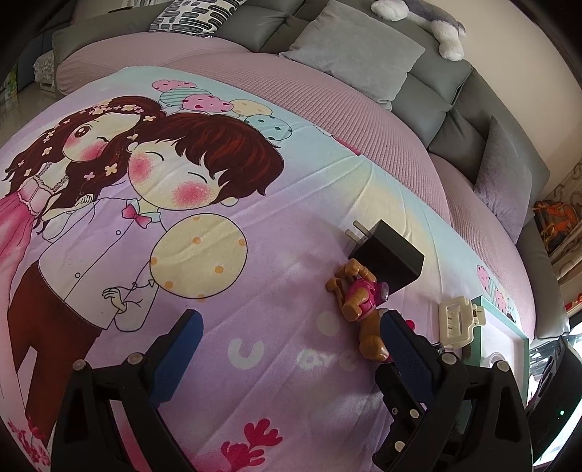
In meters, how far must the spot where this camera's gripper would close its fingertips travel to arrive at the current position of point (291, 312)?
0.013

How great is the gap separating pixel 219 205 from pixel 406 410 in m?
0.187

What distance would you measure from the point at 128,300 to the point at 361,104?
612 millimetres

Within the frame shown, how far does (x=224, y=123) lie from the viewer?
20.7 centimetres

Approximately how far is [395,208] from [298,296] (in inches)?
7.10

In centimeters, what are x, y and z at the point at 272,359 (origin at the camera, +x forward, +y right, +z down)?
(12.2, -1.0, 6.5)

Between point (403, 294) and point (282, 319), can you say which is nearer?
point (282, 319)

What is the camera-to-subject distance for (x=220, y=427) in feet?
0.292

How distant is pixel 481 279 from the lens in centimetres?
27.8

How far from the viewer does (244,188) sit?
6.82 inches

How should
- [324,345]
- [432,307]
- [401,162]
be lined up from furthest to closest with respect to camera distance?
[401,162] > [432,307] > [324,345]

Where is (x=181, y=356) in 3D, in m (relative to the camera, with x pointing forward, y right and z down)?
(0.082, -0.048, 0.047)

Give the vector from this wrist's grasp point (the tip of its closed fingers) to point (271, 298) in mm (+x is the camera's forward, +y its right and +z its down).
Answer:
(11, -12, -3)

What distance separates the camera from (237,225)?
15.7 centimetres

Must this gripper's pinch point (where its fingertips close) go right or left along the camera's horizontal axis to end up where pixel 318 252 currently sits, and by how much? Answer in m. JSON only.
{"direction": "right", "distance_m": 0.023}

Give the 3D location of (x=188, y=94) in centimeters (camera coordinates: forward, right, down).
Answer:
(21.5, -13.1, -20.1)

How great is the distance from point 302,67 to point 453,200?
56.6 centimetres

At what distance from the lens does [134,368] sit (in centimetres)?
5.9

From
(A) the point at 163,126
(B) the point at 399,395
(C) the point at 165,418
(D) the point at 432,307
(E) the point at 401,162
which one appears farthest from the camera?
(E) the point at 401,162

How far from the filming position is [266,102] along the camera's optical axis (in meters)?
0.284

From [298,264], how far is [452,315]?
0.586 ft

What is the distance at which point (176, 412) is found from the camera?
85mm

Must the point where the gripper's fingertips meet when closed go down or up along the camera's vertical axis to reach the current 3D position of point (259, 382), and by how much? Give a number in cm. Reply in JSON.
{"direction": "down", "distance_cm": 4.2}

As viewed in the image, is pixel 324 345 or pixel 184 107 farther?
pixel 184 107

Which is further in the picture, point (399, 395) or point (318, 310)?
point (318, 310)

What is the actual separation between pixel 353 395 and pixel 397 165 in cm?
37.8

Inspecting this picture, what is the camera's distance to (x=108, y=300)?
98 millimetres
